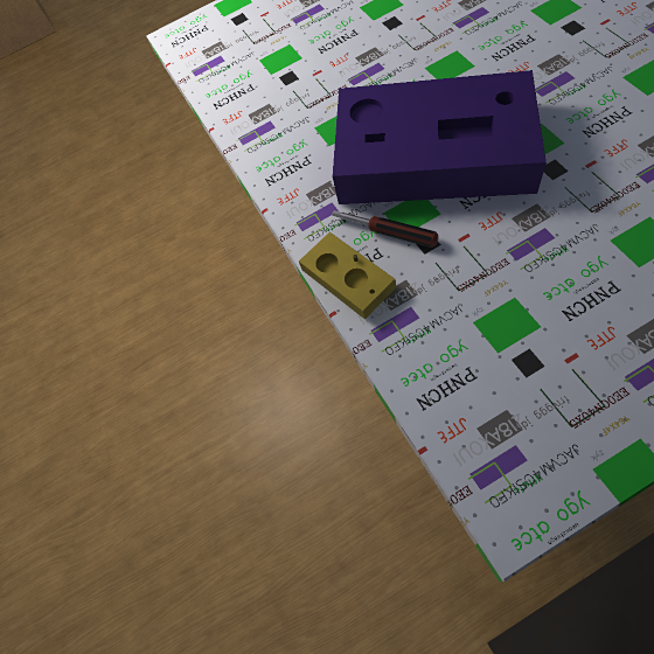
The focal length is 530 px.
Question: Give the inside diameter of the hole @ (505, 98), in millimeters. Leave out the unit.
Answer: 20

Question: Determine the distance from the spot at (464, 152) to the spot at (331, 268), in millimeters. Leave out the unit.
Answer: 184

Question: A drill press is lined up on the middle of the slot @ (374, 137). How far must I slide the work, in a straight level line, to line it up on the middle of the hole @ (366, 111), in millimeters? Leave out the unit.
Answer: 43

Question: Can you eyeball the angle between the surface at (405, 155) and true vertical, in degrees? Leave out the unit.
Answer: 90

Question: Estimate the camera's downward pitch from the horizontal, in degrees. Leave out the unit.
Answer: 62

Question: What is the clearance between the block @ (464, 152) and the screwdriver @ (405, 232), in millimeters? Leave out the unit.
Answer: 16

